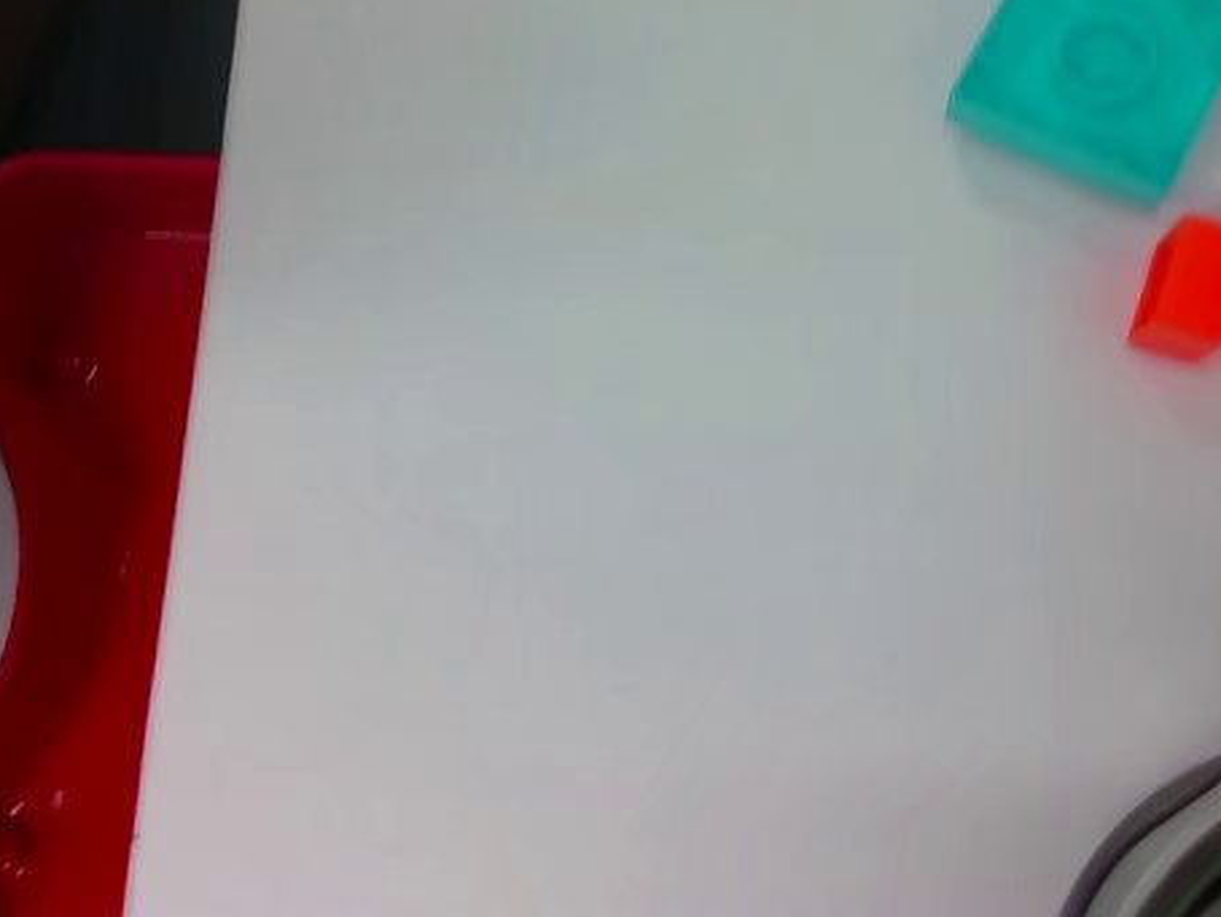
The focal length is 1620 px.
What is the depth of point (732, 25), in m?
0.239
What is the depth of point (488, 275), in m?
0.234
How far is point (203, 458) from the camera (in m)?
0.232
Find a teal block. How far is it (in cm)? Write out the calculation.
Location: (1104, 57)
Edges: (1001, 3), (1208, 106)
Size in pixels = sqrt((1208 - 1001)^2 + (106 - 3)^2) = 231 px
Actual size ≈ 3.1 cm
Depth = focal length * actual size / size in pixels = 1620 * 3.1 / 231 = 21.7 cm
